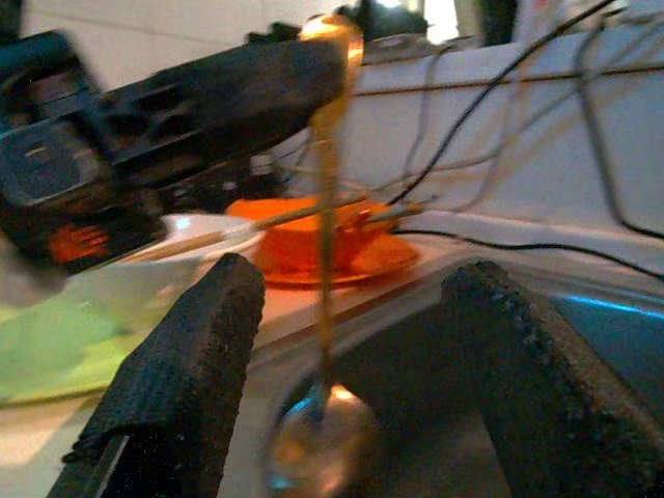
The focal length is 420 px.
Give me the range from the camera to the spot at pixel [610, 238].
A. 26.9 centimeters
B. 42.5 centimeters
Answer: B
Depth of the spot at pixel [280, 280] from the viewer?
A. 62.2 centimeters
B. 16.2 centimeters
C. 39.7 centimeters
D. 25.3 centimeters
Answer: C
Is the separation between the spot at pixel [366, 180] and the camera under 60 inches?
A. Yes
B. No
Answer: A
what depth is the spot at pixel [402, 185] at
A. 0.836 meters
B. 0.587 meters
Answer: B
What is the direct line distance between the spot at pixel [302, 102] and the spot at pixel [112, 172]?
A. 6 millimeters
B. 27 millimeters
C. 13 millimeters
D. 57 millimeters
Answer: D
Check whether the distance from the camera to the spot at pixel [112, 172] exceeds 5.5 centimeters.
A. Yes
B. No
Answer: A
